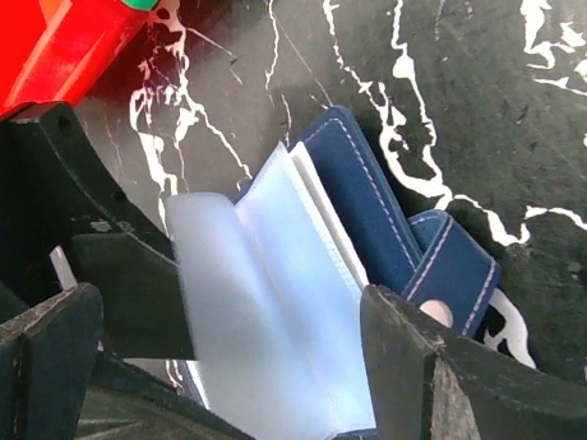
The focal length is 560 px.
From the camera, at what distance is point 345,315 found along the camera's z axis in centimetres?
17.7

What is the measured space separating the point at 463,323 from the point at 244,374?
0.240ft

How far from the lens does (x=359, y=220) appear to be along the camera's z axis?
176 mm

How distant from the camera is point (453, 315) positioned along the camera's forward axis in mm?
159

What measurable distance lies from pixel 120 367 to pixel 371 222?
0.283ft

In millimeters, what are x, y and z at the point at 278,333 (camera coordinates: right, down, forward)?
(-5, 39, 191)

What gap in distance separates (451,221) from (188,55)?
141 mm

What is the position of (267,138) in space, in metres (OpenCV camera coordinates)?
(-0.011, -0.032, 0.219)

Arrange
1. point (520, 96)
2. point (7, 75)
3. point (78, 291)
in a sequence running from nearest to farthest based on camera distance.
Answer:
point (78, 291)
point (520, 96)
point (7, 75)

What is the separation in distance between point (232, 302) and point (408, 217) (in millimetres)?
65

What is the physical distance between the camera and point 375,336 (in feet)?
0.431

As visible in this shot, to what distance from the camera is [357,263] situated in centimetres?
16.9

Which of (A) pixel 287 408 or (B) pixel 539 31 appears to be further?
(A) pixel 287 408

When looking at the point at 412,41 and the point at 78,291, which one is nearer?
the point at 78,291

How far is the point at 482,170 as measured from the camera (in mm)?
165

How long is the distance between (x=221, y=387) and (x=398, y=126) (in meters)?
0.103

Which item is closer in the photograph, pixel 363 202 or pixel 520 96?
pixel 520 96

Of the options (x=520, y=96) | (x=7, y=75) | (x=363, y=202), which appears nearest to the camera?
(x=520, y=96)

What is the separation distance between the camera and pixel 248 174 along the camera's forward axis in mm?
229

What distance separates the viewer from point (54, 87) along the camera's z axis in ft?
0.830

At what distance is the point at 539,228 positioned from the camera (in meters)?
0.157

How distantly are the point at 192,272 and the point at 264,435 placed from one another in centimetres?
6.0

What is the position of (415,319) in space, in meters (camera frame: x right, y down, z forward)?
(0.025, 0.021, 0.116)
